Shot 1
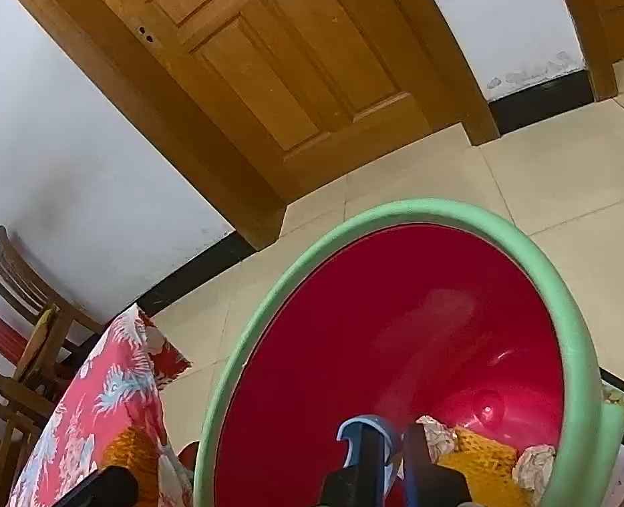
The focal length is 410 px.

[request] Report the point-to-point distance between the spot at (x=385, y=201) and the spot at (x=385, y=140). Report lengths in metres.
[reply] 0.30
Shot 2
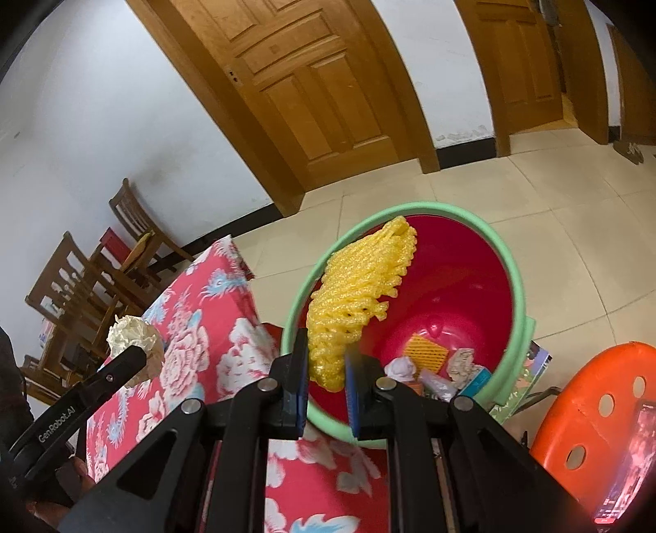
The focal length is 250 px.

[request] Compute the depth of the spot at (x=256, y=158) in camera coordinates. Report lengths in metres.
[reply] 1.27
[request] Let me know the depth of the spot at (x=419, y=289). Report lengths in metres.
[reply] 0.37
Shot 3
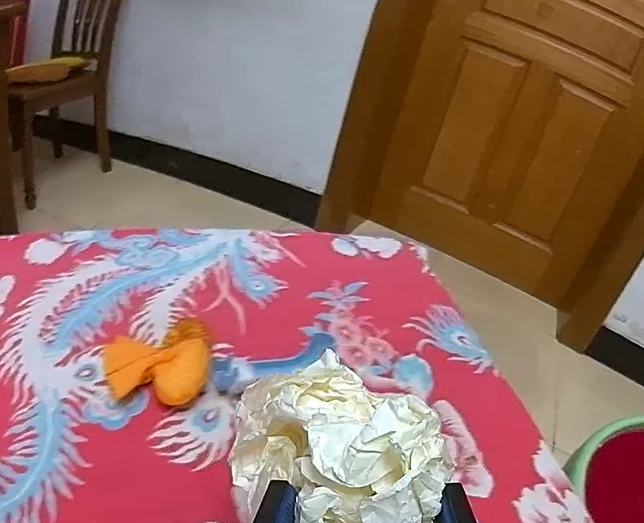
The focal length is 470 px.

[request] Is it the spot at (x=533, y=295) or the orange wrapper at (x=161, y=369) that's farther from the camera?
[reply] spot at (x=533, y=295)
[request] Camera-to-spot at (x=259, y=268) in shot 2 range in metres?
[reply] 1.37
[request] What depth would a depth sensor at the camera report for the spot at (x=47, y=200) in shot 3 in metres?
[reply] 1.53
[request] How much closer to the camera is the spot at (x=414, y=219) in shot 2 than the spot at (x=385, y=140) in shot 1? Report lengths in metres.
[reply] 1.20
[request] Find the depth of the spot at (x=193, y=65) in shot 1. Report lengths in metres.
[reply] 1.35
